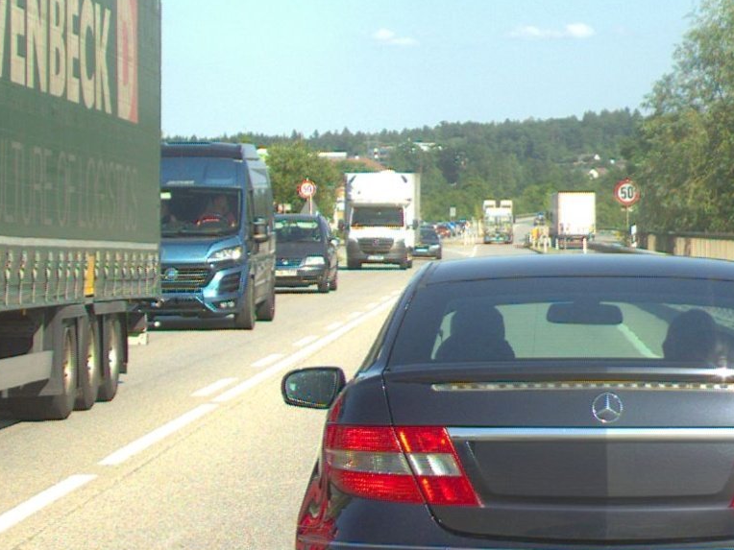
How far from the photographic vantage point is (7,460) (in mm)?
20194

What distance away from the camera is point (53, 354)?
22.7m

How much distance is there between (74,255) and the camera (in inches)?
908

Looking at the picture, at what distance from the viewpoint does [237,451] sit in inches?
833

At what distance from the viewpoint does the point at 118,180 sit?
83.1ft

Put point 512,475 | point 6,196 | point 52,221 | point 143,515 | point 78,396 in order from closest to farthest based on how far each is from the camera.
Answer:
point 512,475 → point 143,515 → point 6,196 → point 52,221 → point 78,396

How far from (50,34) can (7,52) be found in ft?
5.63

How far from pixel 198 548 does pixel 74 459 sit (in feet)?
17.4

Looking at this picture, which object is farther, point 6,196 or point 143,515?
point 6,196

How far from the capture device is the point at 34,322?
24.5 metres

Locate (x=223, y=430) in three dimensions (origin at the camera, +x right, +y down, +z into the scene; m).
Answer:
(-1.01, 1.09, 23.31)

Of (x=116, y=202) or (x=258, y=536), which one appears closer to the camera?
(x=258, y=536)

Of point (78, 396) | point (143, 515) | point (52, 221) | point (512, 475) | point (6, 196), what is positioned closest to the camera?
point (512, 475)

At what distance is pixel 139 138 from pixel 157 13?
1889mm

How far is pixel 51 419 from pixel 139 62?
3.47 metres

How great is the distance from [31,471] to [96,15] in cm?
565

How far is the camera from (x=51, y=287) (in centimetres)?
2230

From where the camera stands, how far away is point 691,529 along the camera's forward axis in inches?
315

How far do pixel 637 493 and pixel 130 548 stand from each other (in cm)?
715

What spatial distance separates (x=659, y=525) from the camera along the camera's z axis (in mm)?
8281

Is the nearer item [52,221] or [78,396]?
[52,221]

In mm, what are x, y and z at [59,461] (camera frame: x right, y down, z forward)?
(-1886, 1137, 20331)

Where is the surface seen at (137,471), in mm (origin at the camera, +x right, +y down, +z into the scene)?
(-1346, 1152, 19468)
